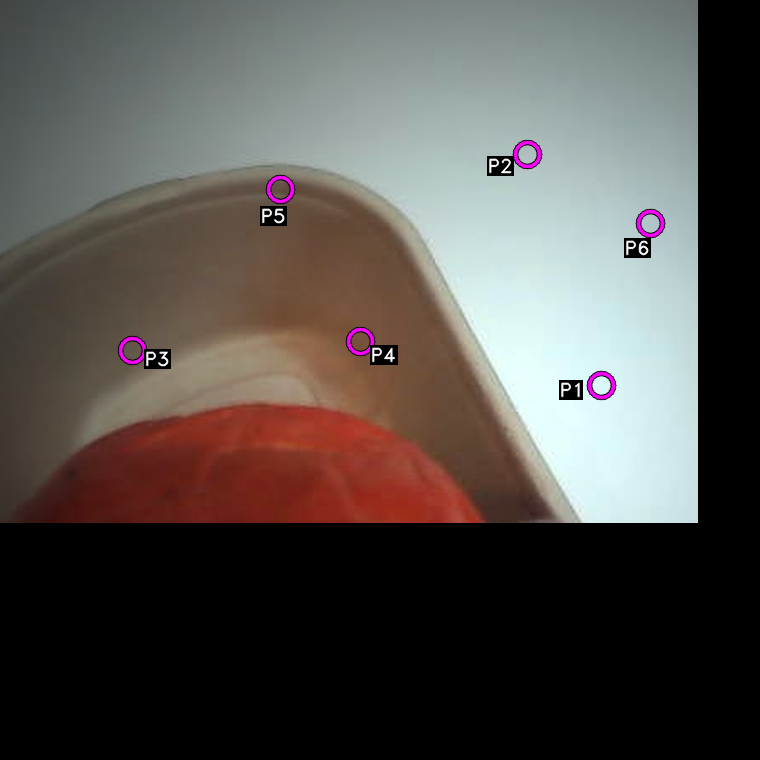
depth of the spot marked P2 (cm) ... 24.6
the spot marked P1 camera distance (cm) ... 20.3
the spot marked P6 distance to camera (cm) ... 23.0
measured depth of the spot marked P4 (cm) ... 19.7
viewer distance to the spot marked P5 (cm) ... 18.6
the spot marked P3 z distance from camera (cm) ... 20.6
